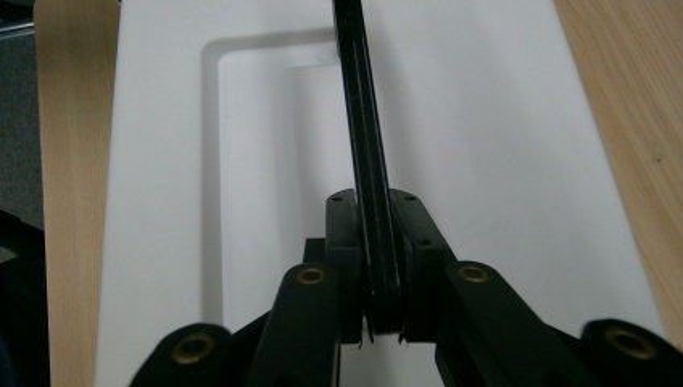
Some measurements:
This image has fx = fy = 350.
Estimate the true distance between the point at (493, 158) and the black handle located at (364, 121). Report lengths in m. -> 0.108 metres
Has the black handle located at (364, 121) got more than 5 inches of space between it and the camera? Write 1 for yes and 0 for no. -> 0
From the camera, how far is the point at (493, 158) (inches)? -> 6.8 inches
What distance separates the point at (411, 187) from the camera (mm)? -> 171 millimetres
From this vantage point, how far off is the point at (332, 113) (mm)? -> 185 millimetres
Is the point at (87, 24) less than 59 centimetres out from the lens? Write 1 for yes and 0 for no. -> 1
